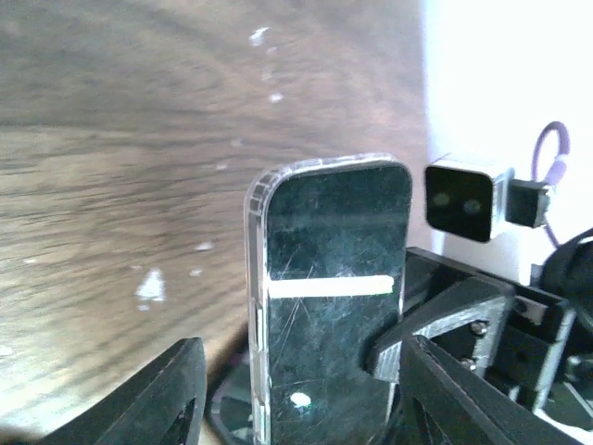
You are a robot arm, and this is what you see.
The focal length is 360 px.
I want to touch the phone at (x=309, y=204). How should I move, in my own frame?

Right by 0.2 cm, up by 3.1 cm, forward by 3.0 cm.

